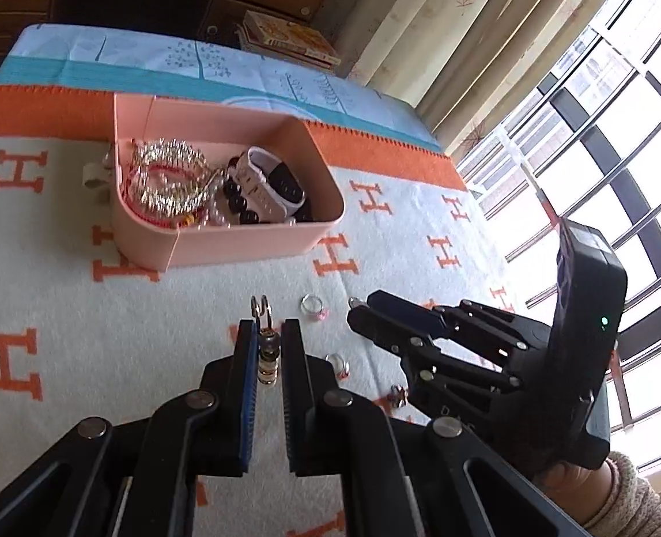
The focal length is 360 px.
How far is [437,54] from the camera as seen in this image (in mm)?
690

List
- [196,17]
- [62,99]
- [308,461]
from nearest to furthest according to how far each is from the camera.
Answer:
[308,461] → [62,99] → [196,17]

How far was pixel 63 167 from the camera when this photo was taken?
0.690 ft

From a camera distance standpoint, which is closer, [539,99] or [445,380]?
[445,380]

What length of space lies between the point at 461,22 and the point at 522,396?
0.795 m

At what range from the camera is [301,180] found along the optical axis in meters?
0.326

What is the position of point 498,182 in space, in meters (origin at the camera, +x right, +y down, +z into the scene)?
(0.418, -0.196, 0.779)

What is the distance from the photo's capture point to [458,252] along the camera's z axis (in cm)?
44.3

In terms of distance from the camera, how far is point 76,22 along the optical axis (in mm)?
713

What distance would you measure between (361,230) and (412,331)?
171 mm

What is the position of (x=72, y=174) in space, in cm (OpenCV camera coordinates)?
(-19.7, -6.9, 21.3)

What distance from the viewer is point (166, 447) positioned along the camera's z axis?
0.056 m

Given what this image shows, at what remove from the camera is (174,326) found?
8.39 inches

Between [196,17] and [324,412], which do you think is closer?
[324,412]

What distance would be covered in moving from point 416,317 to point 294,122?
0.707ft

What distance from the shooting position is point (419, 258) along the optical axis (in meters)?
0.388

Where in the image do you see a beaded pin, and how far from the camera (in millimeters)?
(267, 349), 124 millimeters

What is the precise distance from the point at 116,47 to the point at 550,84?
0.864 m
